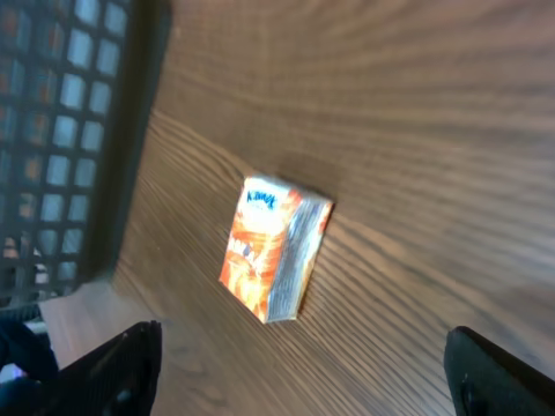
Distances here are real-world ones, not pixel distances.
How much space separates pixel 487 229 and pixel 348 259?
7.3 cm

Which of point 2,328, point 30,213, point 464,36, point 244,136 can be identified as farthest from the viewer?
point 2,328

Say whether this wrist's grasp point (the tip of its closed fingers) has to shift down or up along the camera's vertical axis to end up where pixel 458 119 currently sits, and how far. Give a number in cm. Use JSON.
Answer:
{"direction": "up", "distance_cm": 7.4}

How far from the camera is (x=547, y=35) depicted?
0.451 ft

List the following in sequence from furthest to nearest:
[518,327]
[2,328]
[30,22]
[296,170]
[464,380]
1. [2,328]
2. [30,22]
3. [296,170]
4. [518,327]
5. [464,380]

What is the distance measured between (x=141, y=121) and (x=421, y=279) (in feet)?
1.088

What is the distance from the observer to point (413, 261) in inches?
6.79

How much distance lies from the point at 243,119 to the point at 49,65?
7.02 inches

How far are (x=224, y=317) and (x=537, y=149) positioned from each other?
22.4cm

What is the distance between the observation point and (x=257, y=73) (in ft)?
0.890

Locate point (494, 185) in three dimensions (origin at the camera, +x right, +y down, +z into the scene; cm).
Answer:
(8.9, -0.9, 14.8)

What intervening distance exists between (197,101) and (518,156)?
0.854 feet

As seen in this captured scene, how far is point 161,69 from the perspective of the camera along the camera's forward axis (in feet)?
1.278

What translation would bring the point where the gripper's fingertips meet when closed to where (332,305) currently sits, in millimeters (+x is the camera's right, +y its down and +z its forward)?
(24, 20, 112)

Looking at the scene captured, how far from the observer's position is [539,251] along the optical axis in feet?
0.442

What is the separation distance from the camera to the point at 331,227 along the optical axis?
0.691 ft

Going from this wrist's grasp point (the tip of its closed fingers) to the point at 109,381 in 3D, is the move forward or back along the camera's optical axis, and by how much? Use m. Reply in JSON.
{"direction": "back", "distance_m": 0.020}

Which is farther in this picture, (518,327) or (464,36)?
(464,36)

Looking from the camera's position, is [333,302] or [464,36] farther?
[333,302]

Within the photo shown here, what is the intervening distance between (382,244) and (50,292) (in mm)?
364

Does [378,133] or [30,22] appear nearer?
[378,133]

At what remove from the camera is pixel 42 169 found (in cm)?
35.1

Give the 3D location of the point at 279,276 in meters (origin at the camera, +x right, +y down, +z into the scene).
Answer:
(0.001, 0.038, 0.207)

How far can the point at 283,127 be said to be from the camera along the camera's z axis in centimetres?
24.6

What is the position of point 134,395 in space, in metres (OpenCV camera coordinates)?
(-0.032, 0.042, 0.086)

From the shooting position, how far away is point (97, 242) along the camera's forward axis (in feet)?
1.360

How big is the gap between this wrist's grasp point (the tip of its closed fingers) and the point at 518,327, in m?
0.098
